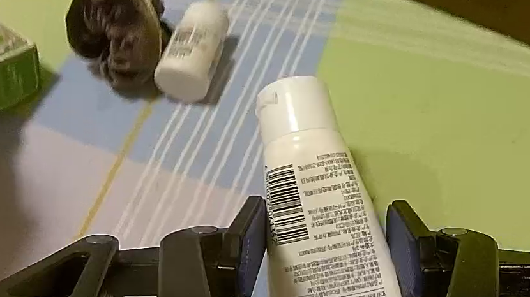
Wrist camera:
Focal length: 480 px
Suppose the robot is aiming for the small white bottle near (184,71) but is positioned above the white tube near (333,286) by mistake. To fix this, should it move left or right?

Left.

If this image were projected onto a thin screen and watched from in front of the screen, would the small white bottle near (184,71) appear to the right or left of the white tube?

Left.

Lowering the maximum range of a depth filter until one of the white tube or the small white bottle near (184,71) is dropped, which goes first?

The small white bottle.

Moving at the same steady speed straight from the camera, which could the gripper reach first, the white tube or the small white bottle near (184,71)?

The white tube.

